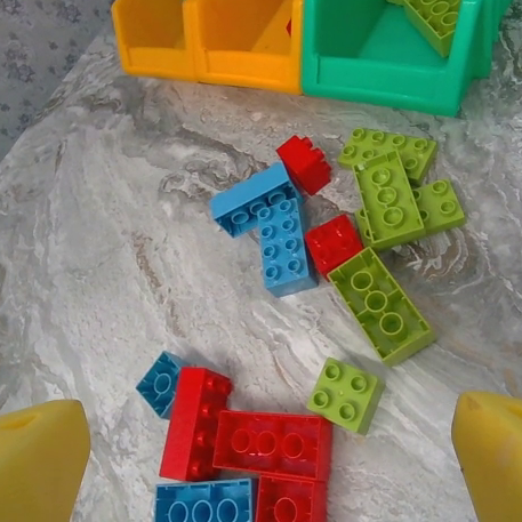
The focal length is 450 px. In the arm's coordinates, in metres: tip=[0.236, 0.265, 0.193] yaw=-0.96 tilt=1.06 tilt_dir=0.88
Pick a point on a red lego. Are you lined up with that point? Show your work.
Red lego: pixel (203, 390)
Spot straight below the gripper: (418, 478)
Gap right in the image ~ -0.112 m
Gap up in the image ~ 0.051 m
Image right, in the arm's axes = (cos(yaw), sin(yaw)) = (cos(-0.96), sin(-0.96)) = (0.574, -0.819)
Image up, in the arm's axes = (-sin(yaw), cos(yaw)) = (0.819, 0.574)
Move = gap right * image right + gap up * image up = -0.112 * (0.574, -0.819) + 0.051 * (0.819, 0.574) = (-0.023, 0.121) m
Target = tip + move = (0.236, 0.265) + (-0.023, 0.121) = (0.213, 0.386) m
Distance to move = sqrt((-0.023)**2 + 0.121**2) = 0.123 m
Lined up (within 0.02 m)? 0.123 >= 0.02, so no
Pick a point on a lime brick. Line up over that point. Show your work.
Lime brick: pixel (367, 145)
Spot straight below the gripper: (418, 478)
Gap right in the image ~ 0.007 m (measured parallel to the ground, though from here the point appears left of the landing spot)
Gap up in the image ~ 0.215 m
Image right, in the arm's axes = (cos(yaw), sin(yaw)) = (cos(-0.96), sin(-0.96)) = (0.574, -0.819)
Image up, in the arm's axes = (-sin(yaw), cos(yaw)) = (0.819, 0.574)
Move = gap right * image right + gap up * image up = 0.007 * (0.574, -0.819) + 0.215 * (0.819, 0.574) = (0.180, 0.118) m
Target = tip + move = (0.236, 0.265) + (0.180, 0.118) = (0.416, 0.383) m
Distance to move = sqrt(0.180**2 + 0.118**2) = 0.215 m
Lined up before the move (within 0.02 m)? 0.215 >= 0.02, so no
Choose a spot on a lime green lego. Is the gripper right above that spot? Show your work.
Lime green lego: pixel (346, 395)
Spot straight below the gripper: (418, 478)
Gap right in the image ~ -0.027 m
Gap up in the image ~ 0.041 m
Image right, in the arm's axes = (cos(yaw), sin(yaw)) = (cos(-0.96), sin(-0.96)) = (0.574, -0.819)
Image up, in the arm's axes = (-sin(yaw), cos(yaw)) = (0.819, 0.574)
Move = gap right * image right + gap up * image up = -0.027 * (0.574, -0.819) + 0.041 * (0.819, 0.574) = (0.018, 0.046) m
Target = tip + move = (0.236, 0.265) + (0.018, 0.046) = (0.254, 0.311) m
Distance to move = sqrt(0.018**2 + 0.046**2) = 0.049 m
Lined up (within 0.02 m)? 0.049 >= 0.02, so no
